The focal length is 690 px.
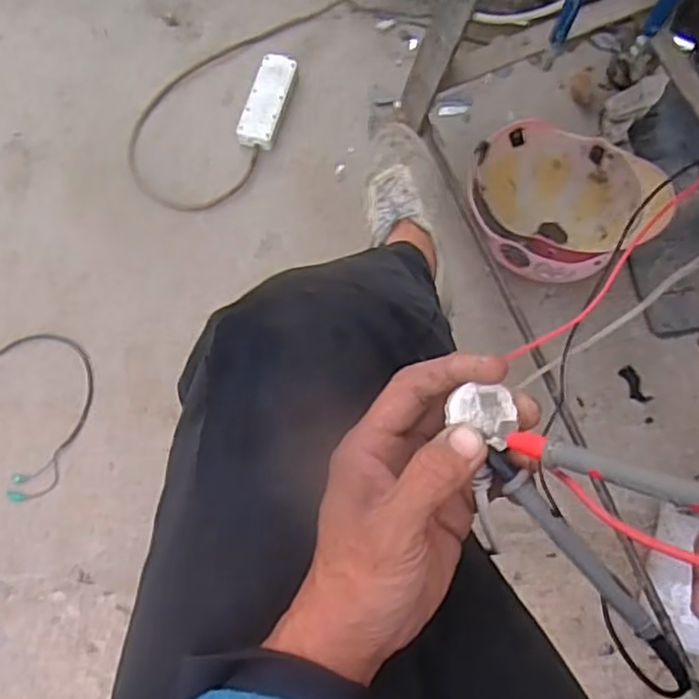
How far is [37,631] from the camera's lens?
94.5 cm

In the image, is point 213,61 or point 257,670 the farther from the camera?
point 213,61

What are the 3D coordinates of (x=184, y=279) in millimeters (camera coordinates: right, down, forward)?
(-268, -114, 1114)

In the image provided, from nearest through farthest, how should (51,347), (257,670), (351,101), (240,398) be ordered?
(257,670) → (240,398) → (51,347) → (351,101)

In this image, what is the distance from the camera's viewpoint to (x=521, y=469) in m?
0.320

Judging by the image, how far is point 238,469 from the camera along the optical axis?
362 millimetres

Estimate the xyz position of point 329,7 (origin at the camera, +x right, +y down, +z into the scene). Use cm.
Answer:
(-3.8, -65.0, 130.3)

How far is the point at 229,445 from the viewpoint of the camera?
1.202 feet

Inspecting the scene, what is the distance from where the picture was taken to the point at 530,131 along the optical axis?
107.3cm

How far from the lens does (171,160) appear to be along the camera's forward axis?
1.185 m

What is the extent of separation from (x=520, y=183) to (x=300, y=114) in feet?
1.351

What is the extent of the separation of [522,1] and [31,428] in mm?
1143

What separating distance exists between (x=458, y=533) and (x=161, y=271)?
87.0 cm

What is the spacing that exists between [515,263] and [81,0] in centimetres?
103.6

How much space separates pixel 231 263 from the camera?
112.7cm

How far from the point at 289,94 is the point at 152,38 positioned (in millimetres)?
301

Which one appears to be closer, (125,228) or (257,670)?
(257,670)

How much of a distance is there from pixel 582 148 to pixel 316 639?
3.093 ft

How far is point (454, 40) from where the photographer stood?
895mm

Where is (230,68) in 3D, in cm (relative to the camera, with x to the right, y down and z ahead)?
(-21.9, -51.9, 126.5)

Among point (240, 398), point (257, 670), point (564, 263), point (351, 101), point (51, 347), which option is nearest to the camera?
point (257, 670)

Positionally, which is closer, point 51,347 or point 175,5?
point 51,347

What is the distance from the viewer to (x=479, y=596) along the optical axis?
422 millimetres
